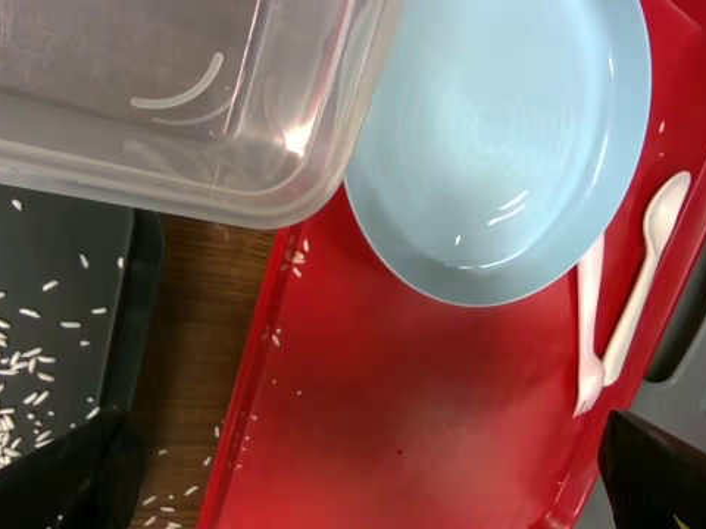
(1) nearer the camera? the spot at [408, 363] or the spoon
Solution: It's the spot at [408, 363].
(2) Tell me the distance from the camera to the spot at [669, 44].
Solution: It's about 0.273 m away.
(3) Say how far the spot at [650, 466] is from the spot at [319, 479].
Solution: roughly 0.226 m
